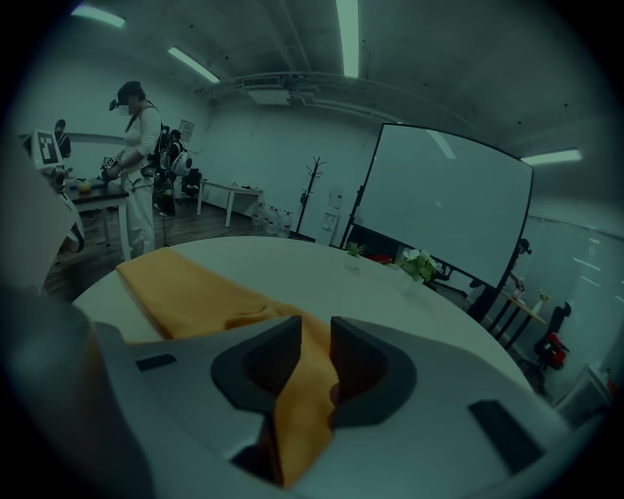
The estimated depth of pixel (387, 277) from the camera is 0.51 m.
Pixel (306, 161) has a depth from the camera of 2.77 m.
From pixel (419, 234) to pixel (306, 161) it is 2.70 m.
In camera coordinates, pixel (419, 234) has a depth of 0.87 m.
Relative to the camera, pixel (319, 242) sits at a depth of 2.93 m.
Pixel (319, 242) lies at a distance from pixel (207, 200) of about 3.32 m.
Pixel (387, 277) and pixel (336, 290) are 0.28 m apart.
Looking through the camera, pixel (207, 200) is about 3.40 m away.
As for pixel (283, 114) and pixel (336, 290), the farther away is pixel (283, 114).
